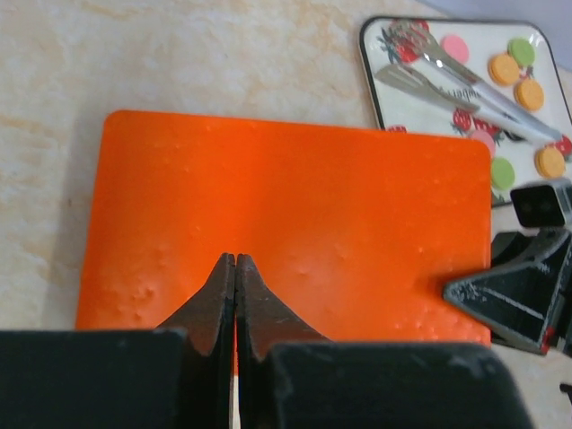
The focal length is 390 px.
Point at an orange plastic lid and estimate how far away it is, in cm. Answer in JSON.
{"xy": [352, 208], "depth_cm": 30.5}
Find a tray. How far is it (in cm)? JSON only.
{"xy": [405, 114], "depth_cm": 49.6}
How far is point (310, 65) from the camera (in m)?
0.463
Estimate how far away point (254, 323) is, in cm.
8.2
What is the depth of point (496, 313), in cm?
29.3
